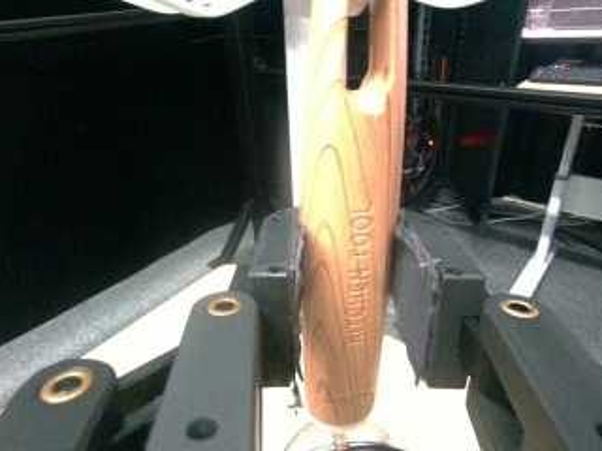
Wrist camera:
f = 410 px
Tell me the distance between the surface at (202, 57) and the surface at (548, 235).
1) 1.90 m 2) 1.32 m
2
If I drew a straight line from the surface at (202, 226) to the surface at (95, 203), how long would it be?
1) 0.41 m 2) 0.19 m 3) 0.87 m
1
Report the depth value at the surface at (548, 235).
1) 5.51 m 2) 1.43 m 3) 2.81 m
2
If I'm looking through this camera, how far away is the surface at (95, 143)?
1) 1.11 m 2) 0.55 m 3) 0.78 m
1
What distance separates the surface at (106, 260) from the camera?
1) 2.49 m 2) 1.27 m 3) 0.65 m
2
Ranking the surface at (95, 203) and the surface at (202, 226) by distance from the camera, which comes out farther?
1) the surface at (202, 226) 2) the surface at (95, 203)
1
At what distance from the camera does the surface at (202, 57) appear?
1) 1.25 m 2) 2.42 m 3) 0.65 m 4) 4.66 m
1
